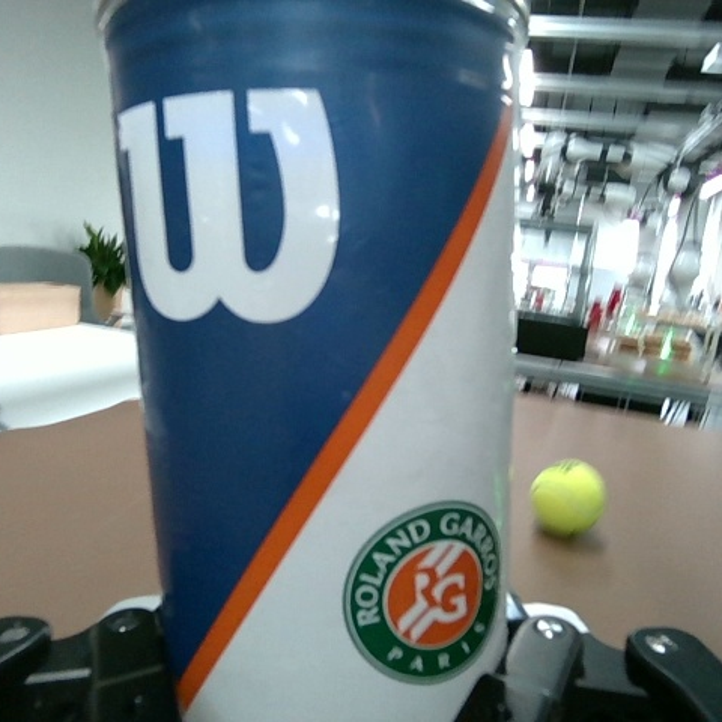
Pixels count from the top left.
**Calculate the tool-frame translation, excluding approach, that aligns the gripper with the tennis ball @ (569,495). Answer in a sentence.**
To center the tennis ball @ (569,495) on the tool axis, the gripper moves 7 inches to the right and 3 inches down.

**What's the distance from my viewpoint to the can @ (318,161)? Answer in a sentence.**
It's about 3 inches away.

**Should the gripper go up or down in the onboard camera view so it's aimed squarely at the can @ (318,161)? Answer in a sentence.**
It has to go up to point at the can @ (318,161).

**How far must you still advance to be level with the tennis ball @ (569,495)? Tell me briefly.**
Something like 14 inches.

